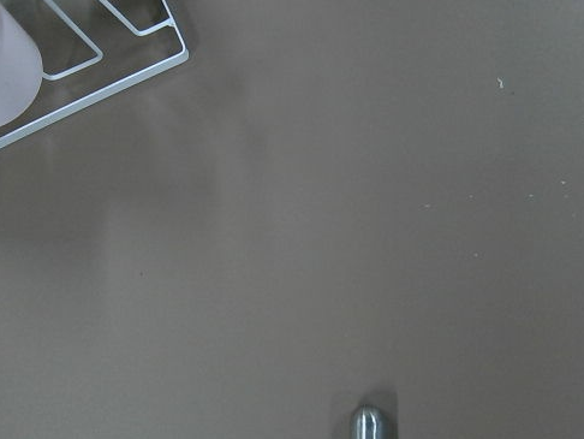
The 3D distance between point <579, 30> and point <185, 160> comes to 30.4 cm.
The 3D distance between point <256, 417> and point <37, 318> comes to 17.5 cm.
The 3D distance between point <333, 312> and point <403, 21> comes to 22.0 cm.
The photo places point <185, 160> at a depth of 41.0 cm.
